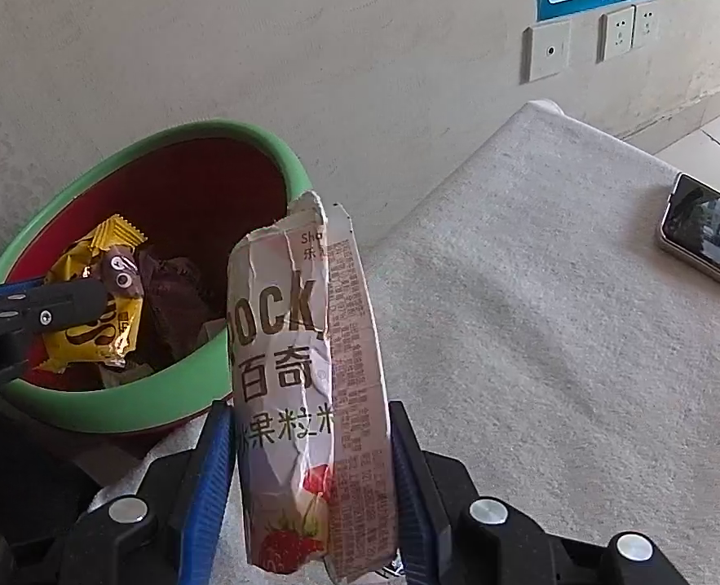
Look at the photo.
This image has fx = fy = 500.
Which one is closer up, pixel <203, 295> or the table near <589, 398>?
table near <589, 398>
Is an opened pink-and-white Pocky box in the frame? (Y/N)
Y.
